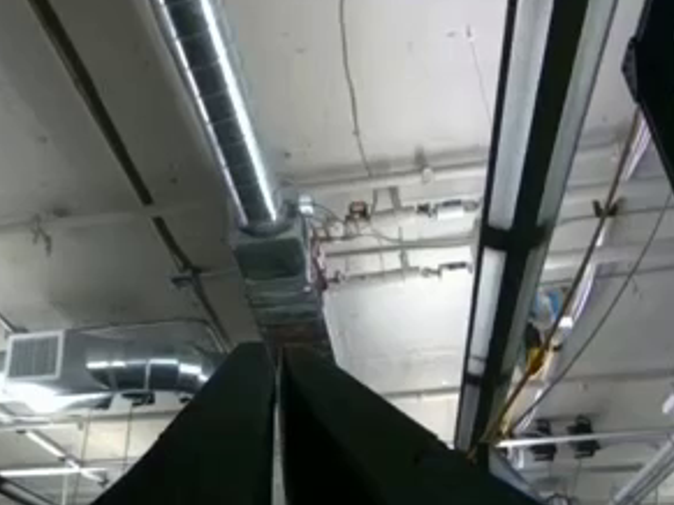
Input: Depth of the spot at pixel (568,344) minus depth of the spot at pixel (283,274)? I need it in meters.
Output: The depth of the spot at pixel (568,344) minus the depth of the spot at pixel (283,274) comes out to 0.95 meters.
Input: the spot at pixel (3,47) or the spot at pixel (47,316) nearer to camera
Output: Weighing the spot at pixel (3,47) against the spot at pixel (47,316) for camera distance, the nearer is the spot at pixel (3,47).
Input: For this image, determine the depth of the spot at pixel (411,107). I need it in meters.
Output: Relative to the camera, the spot at pixel (411,107) sits at a depth of 2.41 meters.
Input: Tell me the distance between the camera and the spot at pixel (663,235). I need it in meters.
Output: The scene depth at the spot at pixel (663,235) is 3.12 meters.
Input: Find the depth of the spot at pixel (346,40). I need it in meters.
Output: From the lens, the spot at pixel (346,40) is about 2.16 meters away.
